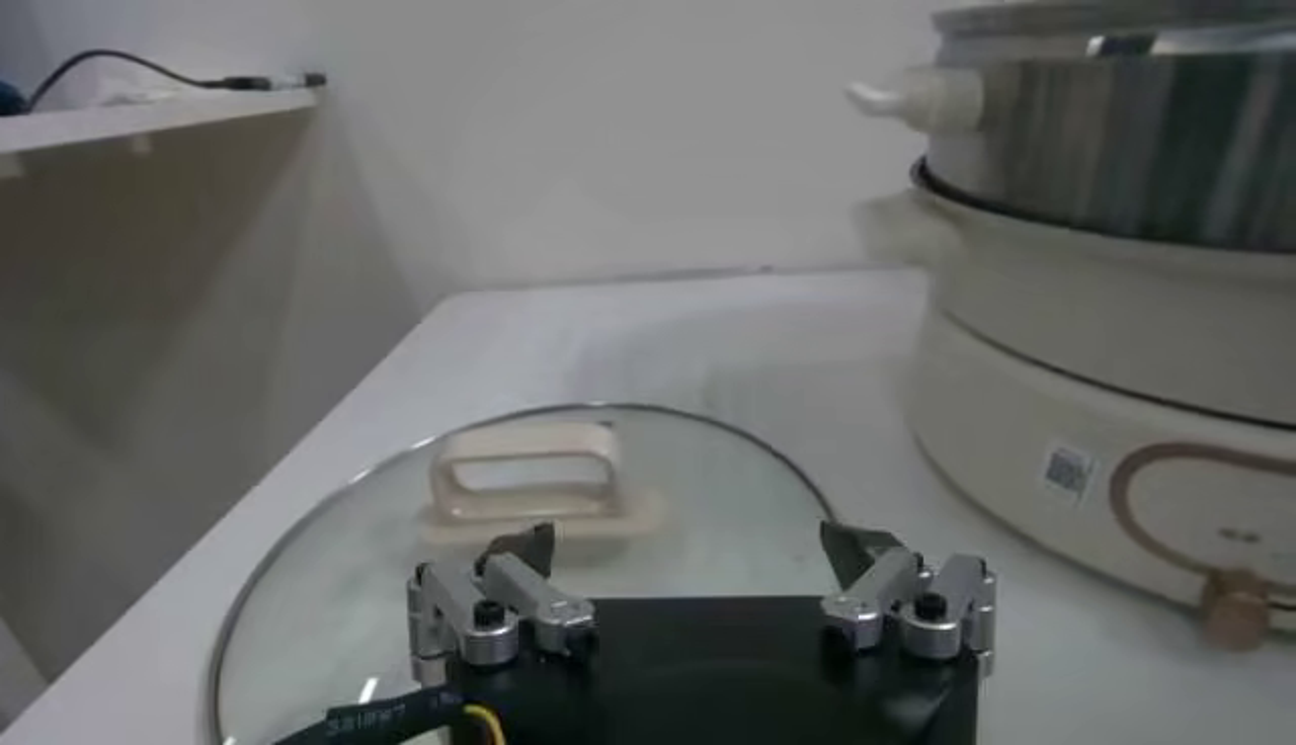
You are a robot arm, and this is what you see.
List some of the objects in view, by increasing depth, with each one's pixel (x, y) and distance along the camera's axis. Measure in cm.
stainless steel steamer pot: [1157, 120]; 19.9 cm
white electric cooker: [1100, 209]; 22.0 cm
glass pot lid: [642, 501]; 30.6 cm
white wall shelf: [300, 100]; 60.2 cm

